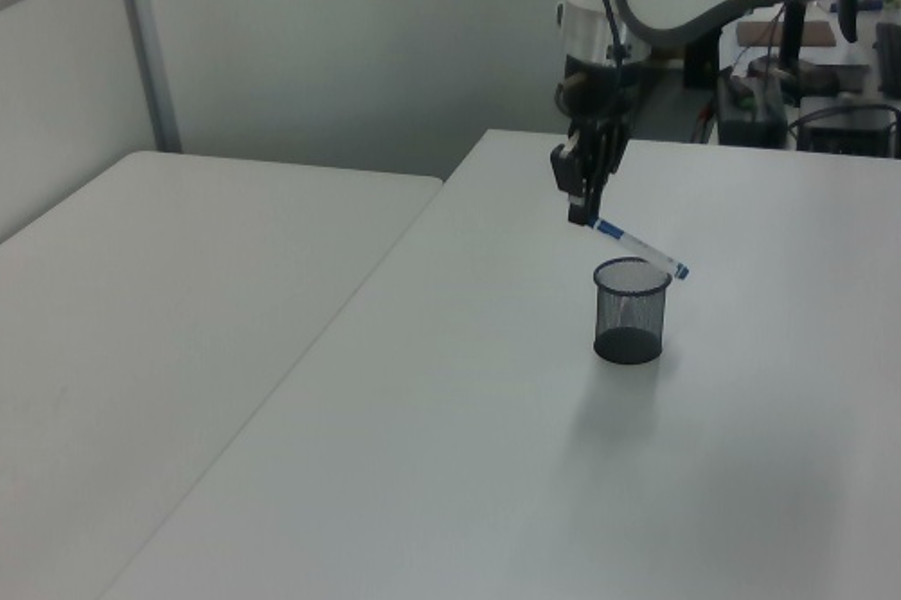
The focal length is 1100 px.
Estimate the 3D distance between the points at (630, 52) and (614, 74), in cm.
3.1
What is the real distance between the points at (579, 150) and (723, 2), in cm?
24.5
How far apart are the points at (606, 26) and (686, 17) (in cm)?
13.6
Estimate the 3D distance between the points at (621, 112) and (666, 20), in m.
0.18
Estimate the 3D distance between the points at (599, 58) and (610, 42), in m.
0.02
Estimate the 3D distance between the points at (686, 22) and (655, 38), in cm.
3.1
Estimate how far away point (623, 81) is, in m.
1.07
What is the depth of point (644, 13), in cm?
91.1
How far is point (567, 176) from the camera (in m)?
1.11
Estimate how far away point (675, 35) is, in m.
0.92
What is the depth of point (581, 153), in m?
1.11
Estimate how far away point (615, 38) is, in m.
1.03
